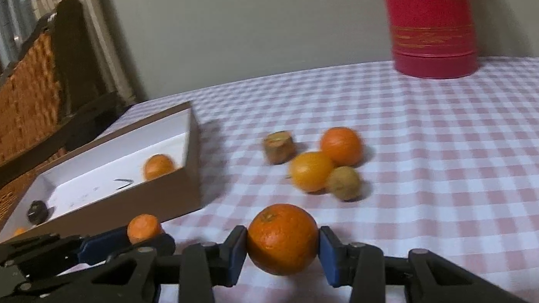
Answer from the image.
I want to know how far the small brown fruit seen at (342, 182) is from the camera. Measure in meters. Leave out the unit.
0.204
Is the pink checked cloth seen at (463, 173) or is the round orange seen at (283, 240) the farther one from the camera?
pink checked cloth
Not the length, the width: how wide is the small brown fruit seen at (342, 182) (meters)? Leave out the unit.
0.026
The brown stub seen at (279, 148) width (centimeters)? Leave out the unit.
3.2
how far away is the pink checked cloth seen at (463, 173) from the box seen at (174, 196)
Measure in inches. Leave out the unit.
9.8
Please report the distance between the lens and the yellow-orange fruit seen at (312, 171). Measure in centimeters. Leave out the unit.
22.1
